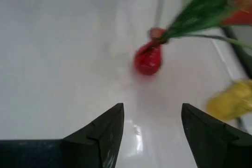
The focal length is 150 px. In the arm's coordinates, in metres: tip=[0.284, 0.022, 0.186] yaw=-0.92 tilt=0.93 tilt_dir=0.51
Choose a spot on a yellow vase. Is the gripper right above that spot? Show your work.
Yellow vase: at (240, 102)
Going straight down, the gripper lands at: (125, 151)
Offset right in the picture ≈ 0.206 m
Offset up in the picture ≈ 0.081 m
Picture right, in the arm's axes = (cos(yaw), sin(yaw)) = (cos(-0.92), sin(-0.92)) = (0.606, -0.796)
Picture up, in the arm's axes = (-sin(yaw), cos(yaw)) = (0.796, 0.606)
Move = offset right × picture right + offset up × picture up = 0.206 × (0.606, -0.796) + 0.081 × (0.796, 0.606) = (0.189, -0.115) m
New position = tip + move = (0.284, 0.022) + (0.189, -0.115) = (0.473, -0.093) m
Length of the move = √(0.189² + (-0.115)²) = 0.221 m
Lined up (within 0.02 m)? 0.221 ≥ 0.02, so no
